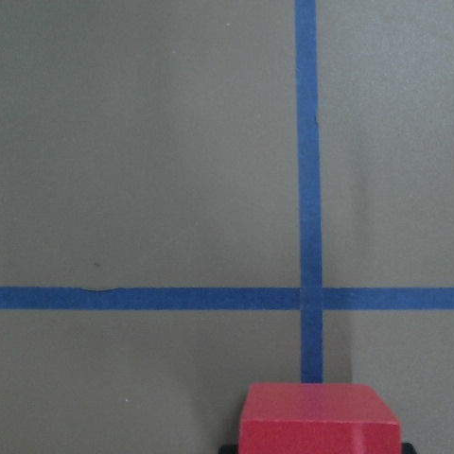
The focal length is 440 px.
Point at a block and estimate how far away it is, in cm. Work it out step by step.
Pixel: (289, 418)
Opposite edges: (241, 418), (396, 418)
Size in the image = 396 - 241 = 155 px
Physical size ≈ 5.1 cm
Distance = focal length · physical size / size in the image = 440 · 5.1 / 155 = 14.5 cm
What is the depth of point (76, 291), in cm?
19.9
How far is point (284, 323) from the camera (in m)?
0.200
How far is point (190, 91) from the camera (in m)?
0.208
